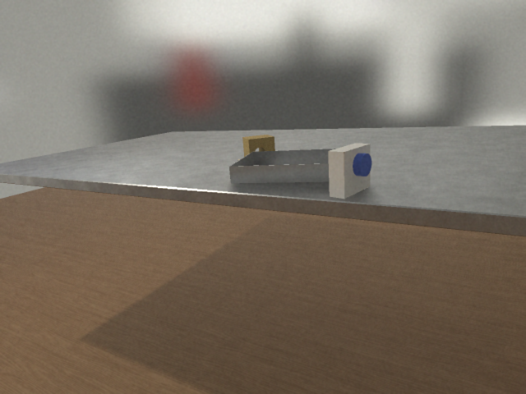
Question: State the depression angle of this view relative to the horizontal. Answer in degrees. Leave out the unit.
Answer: 16

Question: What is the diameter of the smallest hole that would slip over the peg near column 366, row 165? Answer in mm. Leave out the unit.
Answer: 40

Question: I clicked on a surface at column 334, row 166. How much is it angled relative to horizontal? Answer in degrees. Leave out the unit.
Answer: 90

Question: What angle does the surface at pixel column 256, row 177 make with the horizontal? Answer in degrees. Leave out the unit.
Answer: 90

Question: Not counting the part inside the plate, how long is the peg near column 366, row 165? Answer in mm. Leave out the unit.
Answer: 15

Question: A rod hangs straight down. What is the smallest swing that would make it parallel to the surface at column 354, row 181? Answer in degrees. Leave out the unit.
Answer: 0

